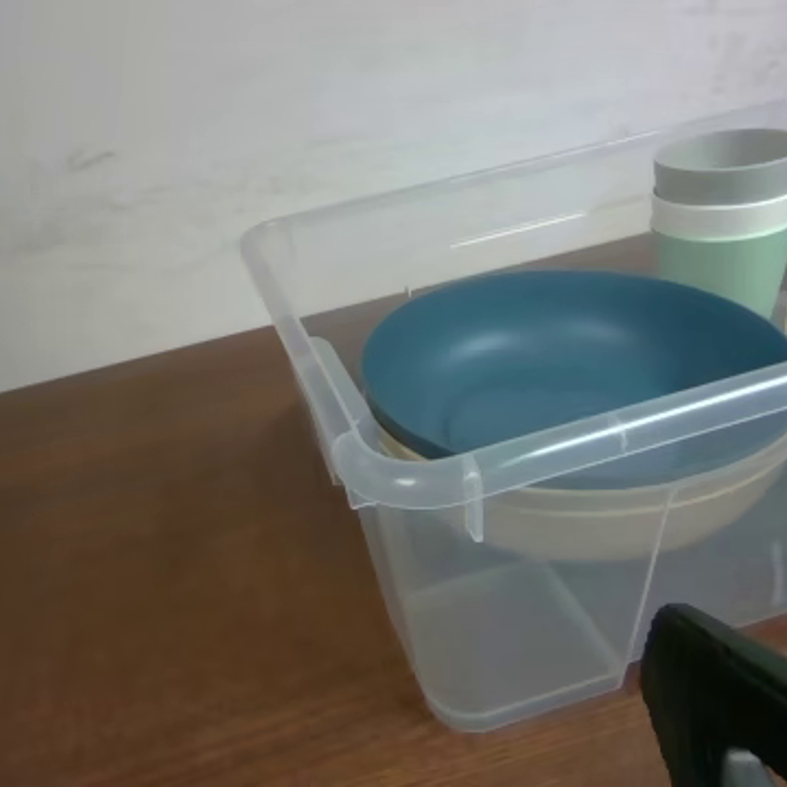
(1) What lateral offset separates the blue bowl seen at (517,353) from the gripper's fingertips? Use mm. Roughly is fine.
Solution: right by 121
(2) On which side, left or right, of the fingers is the container seen at (517,615)?
Solution: right
(3) Would the gripper still be short of the blue bowl after advancing 200 mm in the direction it points?
Solution: Yes.
(4) how far forward along the approach axis is the container seen at (517,615) relative to the finger tips
Use mm. Roughly is fine. Digits only.
Solution: 109
